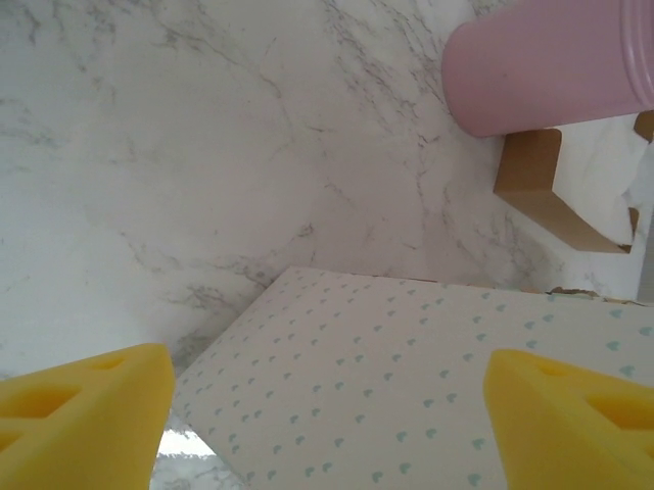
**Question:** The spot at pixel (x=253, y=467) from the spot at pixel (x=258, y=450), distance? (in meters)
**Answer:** 0.006 meters

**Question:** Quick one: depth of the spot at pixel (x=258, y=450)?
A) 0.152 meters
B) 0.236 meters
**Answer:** A)

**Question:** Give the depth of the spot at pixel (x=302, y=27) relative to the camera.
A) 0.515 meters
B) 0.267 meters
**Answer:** B)

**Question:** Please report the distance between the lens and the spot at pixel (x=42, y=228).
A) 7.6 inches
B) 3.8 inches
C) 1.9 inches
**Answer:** A)

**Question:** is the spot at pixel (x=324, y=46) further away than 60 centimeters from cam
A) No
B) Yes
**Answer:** A)

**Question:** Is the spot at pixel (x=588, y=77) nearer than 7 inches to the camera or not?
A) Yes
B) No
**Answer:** B)

